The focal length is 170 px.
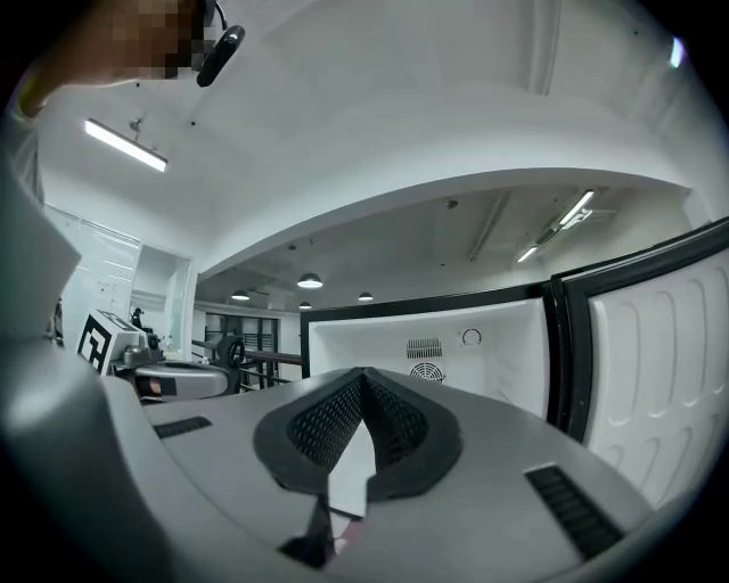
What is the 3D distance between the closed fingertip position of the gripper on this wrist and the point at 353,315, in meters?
0.16

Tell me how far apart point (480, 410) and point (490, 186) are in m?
1.56

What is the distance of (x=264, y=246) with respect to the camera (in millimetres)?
1834

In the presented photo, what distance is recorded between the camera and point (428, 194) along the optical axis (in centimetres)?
117.3

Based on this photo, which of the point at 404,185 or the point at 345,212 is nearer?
the point at 404,185

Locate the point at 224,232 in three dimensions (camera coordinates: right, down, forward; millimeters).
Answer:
(-2166, -846, 2181)

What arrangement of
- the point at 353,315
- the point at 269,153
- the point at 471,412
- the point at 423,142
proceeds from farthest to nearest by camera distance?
the point at 269,153 → the point at 423,142 → the point at 353,315 → the point at 471,412

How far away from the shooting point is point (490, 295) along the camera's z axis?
0.20m

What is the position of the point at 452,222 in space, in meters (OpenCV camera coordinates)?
(1.661, -1.225, 2.946)

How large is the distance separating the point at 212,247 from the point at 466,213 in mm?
4438

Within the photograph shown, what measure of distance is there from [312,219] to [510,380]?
63.61 inches

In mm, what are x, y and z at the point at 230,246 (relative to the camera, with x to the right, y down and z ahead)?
(-1851, -565, 2002)

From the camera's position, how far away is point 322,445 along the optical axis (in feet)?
0.22

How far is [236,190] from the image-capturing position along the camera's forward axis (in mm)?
1805

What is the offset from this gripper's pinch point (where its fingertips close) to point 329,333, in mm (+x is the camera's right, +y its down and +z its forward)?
(-59, 34, 210)

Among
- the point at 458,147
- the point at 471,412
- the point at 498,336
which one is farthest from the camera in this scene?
the point at 458,147

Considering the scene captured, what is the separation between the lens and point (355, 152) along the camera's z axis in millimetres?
1397

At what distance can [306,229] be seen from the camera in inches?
62.23

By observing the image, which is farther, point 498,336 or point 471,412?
point 498,336

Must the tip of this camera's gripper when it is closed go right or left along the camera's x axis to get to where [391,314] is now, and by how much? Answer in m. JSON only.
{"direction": "right", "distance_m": 0.046}

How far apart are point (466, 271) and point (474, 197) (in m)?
2.68

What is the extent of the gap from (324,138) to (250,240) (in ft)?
4.76

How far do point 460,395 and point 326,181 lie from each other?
178.3 centimetres

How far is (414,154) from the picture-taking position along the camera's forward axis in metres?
1.17

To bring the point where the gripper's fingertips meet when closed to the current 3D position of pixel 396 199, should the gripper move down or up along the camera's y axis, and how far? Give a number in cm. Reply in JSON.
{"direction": "up", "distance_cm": 73.2}

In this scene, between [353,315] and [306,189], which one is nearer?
[353,315]

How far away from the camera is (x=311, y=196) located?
1.49 m
